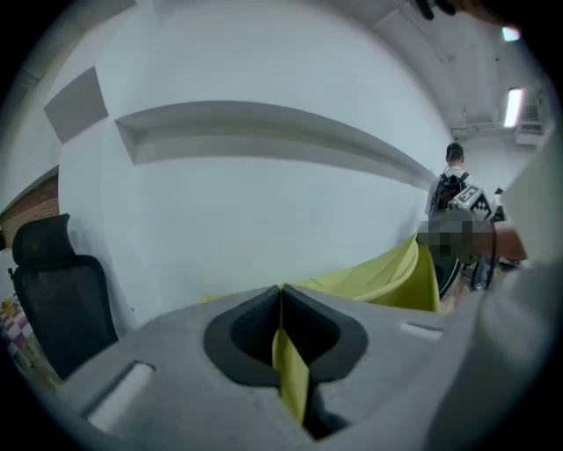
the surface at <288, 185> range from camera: 61 cm
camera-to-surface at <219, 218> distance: 54 cm
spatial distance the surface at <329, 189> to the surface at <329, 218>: 15 cm
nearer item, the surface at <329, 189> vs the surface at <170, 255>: the surface at <170, 255>
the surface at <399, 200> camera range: 90 cm
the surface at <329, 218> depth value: 70 cm
